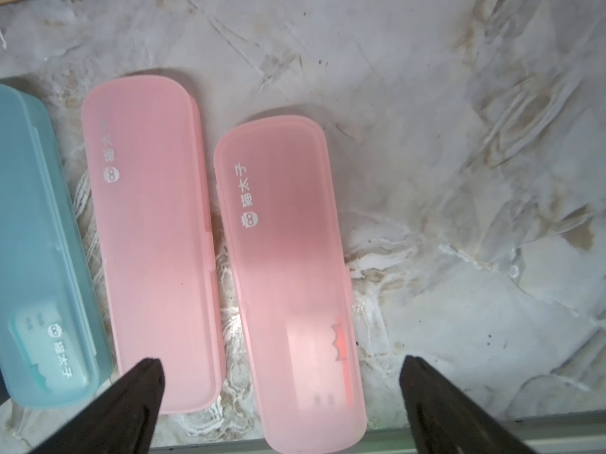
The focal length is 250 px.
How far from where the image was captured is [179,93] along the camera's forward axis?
16.3 cm

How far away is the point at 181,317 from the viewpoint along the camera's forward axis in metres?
0.175

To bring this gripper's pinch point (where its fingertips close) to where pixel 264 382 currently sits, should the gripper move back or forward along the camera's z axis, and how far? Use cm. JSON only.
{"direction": "forward", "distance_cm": 8.2}

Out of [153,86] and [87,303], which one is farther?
[87,303]

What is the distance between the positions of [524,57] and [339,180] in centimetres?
13.6

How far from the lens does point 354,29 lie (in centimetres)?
17.0

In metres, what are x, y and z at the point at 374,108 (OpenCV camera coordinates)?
(0.047, -0.074, 0.175)

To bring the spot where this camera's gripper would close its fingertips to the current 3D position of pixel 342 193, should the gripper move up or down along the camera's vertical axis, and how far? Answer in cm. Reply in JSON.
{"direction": "up", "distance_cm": 7.3}

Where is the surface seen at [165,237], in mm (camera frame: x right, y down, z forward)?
(-97, 7, 170)

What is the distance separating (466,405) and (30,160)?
0.258m

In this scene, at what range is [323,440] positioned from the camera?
18.0 cm

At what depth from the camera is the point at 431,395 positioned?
0.085m

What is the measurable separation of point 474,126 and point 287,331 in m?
0.179

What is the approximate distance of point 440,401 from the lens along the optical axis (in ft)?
0.258

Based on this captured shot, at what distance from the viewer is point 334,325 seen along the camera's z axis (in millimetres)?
171

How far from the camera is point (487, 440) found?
0.064m

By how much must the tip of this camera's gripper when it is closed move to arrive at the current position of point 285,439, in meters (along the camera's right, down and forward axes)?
(-0.006, 0.090, 0.086)

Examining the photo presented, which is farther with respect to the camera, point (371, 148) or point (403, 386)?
point (371, 148)

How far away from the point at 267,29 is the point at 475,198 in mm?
176

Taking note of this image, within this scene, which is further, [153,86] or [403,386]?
[153,86]

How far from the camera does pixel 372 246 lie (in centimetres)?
18.6

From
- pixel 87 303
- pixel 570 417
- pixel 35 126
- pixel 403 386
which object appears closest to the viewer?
pixel 403 386

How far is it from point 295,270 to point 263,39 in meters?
0.146

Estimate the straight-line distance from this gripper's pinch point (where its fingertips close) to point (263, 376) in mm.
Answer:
97

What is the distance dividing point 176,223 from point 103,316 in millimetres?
100

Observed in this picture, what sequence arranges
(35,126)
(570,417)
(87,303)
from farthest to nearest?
(570,417), (87,303), (35,126)

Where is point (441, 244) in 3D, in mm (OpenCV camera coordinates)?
(96, 11, 186)
